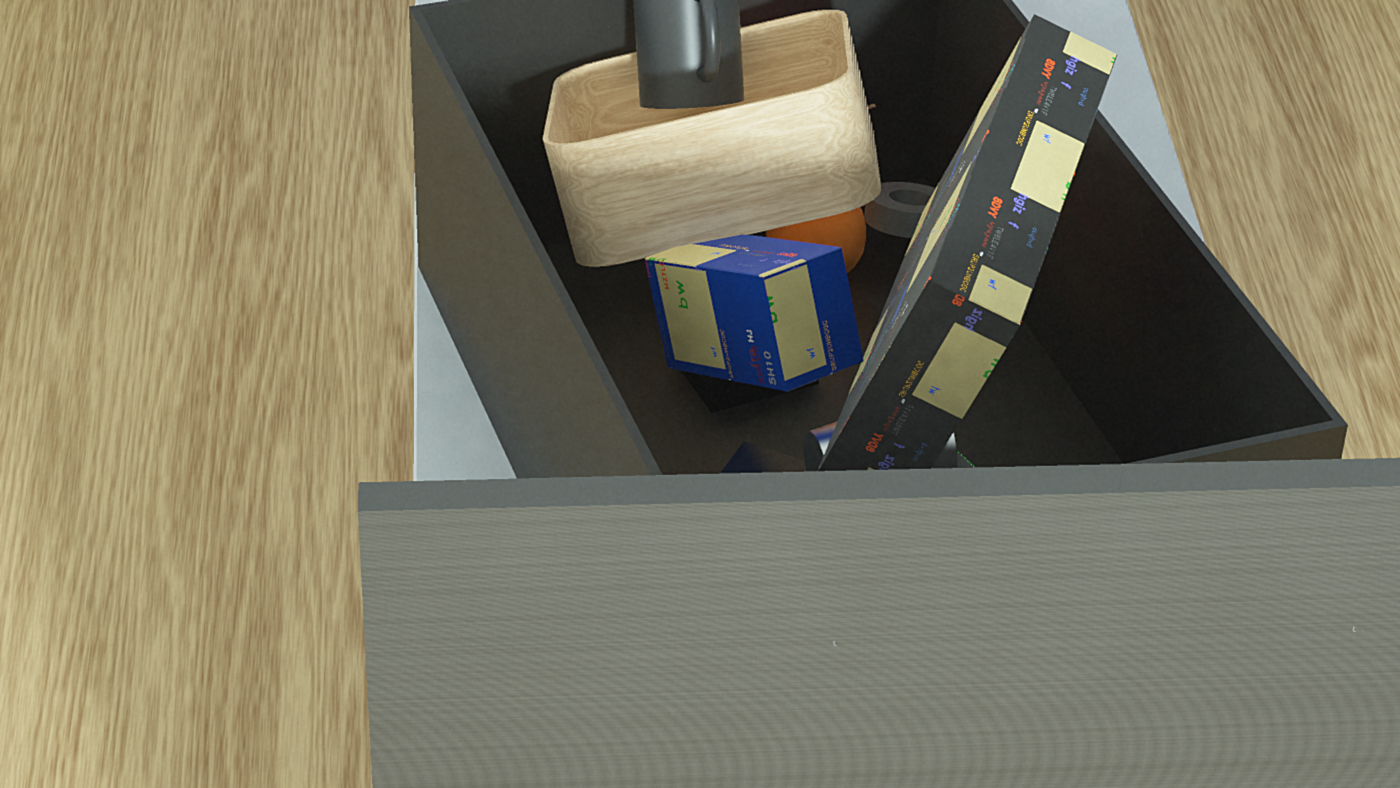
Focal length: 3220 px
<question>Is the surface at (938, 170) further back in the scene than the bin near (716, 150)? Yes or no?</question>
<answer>Yes.</answer>
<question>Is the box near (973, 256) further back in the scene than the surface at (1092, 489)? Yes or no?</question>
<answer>Yes.</answer>
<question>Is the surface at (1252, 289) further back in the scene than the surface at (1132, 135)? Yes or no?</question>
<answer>Yes.</answer>
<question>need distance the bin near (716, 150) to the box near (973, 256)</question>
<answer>0.27 m.</answer>
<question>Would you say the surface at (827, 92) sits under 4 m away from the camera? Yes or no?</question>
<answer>Yes.</answer>
